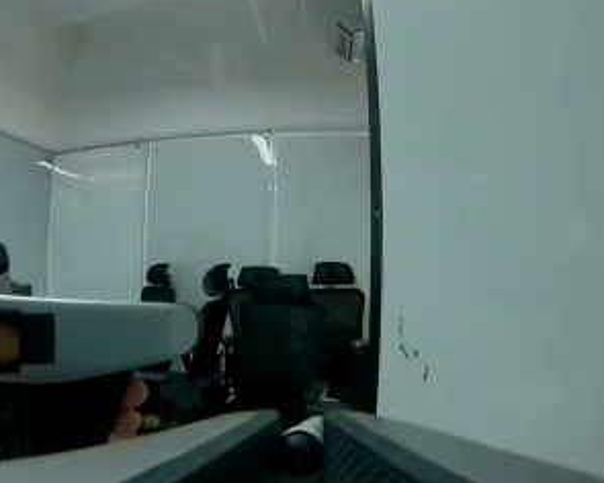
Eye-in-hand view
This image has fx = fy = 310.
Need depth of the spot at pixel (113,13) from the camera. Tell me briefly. Around 236 cm.
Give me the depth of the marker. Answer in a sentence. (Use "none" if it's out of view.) I'd say 8 cm.
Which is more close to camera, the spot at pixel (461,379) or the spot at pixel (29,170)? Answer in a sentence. The spot at pixel (461,379) is closer.
